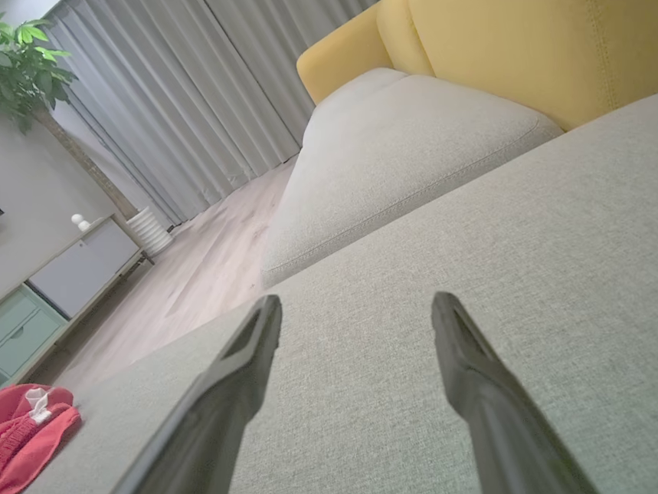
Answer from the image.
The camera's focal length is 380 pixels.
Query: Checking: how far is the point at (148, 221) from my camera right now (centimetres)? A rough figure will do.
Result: 338 cm, roughly.
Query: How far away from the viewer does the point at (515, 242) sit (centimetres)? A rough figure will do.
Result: Approximately 28 cm.
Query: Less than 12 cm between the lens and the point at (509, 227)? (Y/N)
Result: N
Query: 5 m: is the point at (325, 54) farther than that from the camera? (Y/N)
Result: N
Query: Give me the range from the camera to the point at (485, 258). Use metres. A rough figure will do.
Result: Estimated at 0.28 m.
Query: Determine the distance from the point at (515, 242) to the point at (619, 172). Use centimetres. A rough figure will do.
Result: Estimated: 10 cm.
